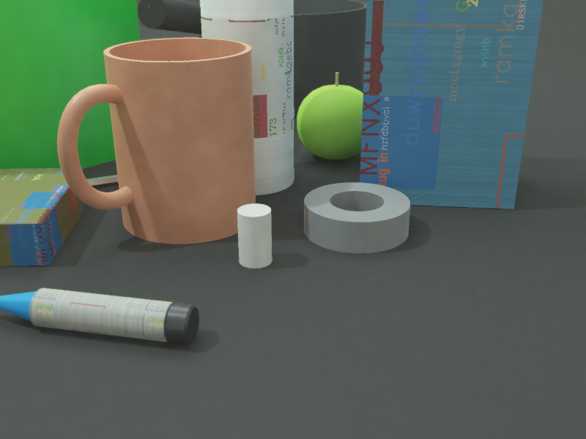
The estimated depth of the marker at pixel 106,314 from the camera is 289 mm.
Looking through the camera, the mug at pixel 172,137 is about 359 mm away.
Pixel 180,376 and the mug at pixel 172,137 are 140 mm apart.
Along the camera's viewing axis, the cap at pixel 254,235 is 349 mm out.
Between pixel 453,238 and pixel 180,376, the lens is nearest to pixel 180,376.
As the crow flies, the cap at pixel 254,235 to the marker at pixel 106,314 is 91 mm.
